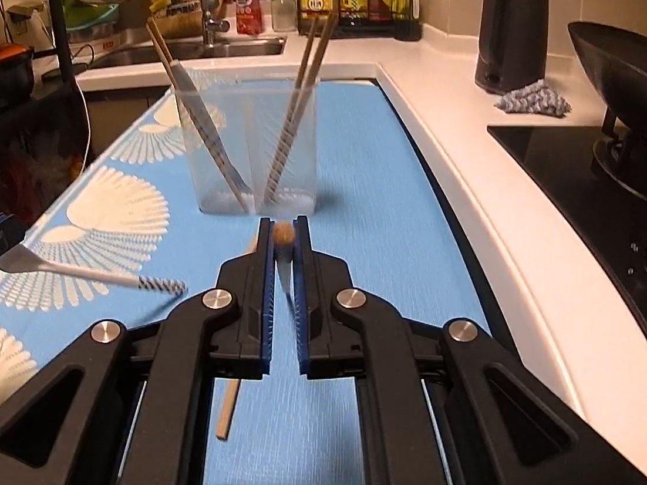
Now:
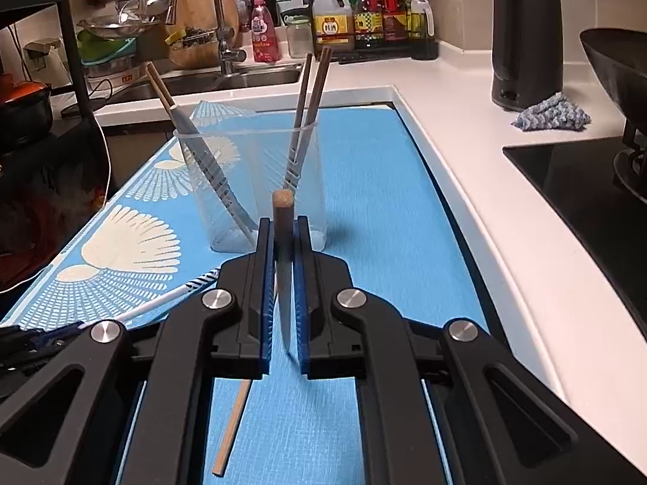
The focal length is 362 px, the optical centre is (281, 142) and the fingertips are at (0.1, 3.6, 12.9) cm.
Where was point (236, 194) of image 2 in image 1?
[229, 156]
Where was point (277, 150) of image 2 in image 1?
[273, 114]
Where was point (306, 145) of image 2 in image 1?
[305, 108]
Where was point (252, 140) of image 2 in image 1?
[251, 100]
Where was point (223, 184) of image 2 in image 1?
[217, 144]
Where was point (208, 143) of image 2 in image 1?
[204, 102]
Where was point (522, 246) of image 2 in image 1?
[508, 213]
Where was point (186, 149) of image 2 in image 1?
[182, 107]
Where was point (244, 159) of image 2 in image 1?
[236, 122]
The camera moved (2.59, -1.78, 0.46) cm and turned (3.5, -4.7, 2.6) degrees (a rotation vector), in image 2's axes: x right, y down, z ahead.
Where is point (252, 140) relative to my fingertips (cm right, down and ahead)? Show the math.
Same point in image 1: (251, 100)
Lens distortion: small
Corrected for the turn = (251, 100) rotated by (-3.5, 4.7, -2.6) degrees = (279, 123)
Shift in x = 279 - 252 = 27 px
Pixels from centre = 279 - 281 = -2 px
Depth = (focal length × move right - pixels from centre × move ahead) / shift = (362 × 2.59 - (-2) × 0.46) / 27 = (937.58 - (-0.92)) / 27 = 938.5 / 27 = 34.8 cm
Right of the camera = (x - centre x) × depth / focal length = (252 - 281) × 34.8 / 362 = -2.8 cm
Down from the camera = (y - centre y) × depth / focal length = (140 - 142) × 34.8 / 362 = -0.2 cm
From the fingertips = (right, down, depth) - fingertips = (-2.8, -0.2, 34.8) - (0.1, 3.6, 12.9) = (-2.9, -3.8, 21.9) cm
Between the fingers? no
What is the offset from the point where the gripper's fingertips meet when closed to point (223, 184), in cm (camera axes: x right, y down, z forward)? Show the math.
Same point in image 1: (217, 144)
Lens distortion: small
Corrected for the turn = (217, 144) rotated by (-3.5, 4.7, -2.6) degrees = (248, 168)
Shift in x = 248 - 223 = 25 px
Pixels from centre = 248 - 281 = -33 px
Depth = (focal length × move right - pixels from centre × move ahead) / shift = (362 × 2.59 - (-33) × 0.46) / 25 = (937.58 - (-15.18)) / 25 = 952.76 / 25 = 38.1 cm
Right of the camera = (x - centre x) × depth / focal length = (223 - 281) × 38.1 / 362 = -6.1 cm
Down from the camera = (y - centre y) × depth / focal length = (184 - 142) × 38.1 / 362 = 4.4 cm
From the fingertips = (right, down, depth) - fingertips = (-6.1, 4.4, 38.1) - (0.1, 3.6, 12.9) = (-6.2, 0.8, 25.2) cm
Between the fingers? no
